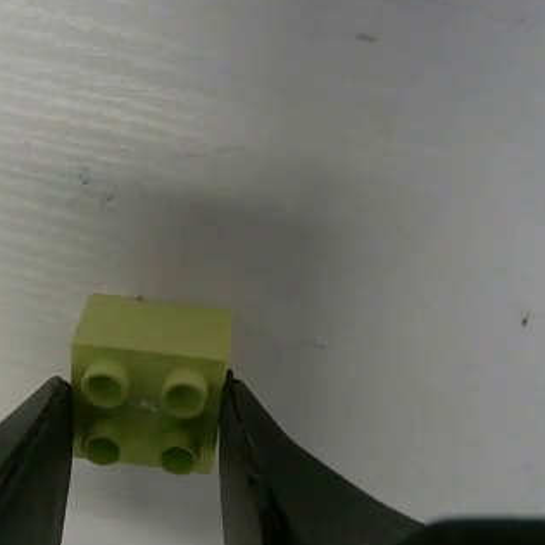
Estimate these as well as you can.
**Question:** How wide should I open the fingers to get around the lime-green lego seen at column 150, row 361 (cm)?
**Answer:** 3.0cm.

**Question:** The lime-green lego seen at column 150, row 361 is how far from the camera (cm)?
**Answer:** 13.2cm.

